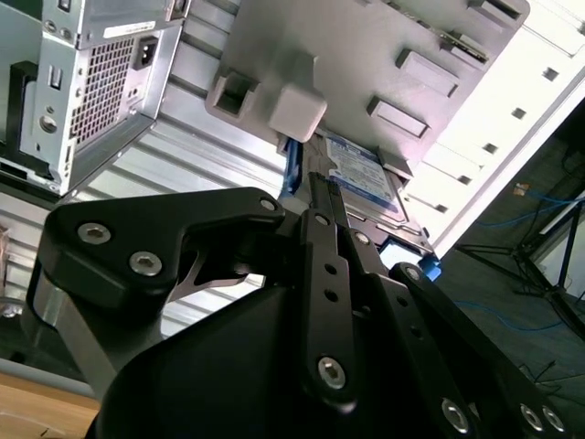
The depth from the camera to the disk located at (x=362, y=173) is 293 mm.
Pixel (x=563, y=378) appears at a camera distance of 1807 mm.
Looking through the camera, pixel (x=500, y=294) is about 1520 mm away.
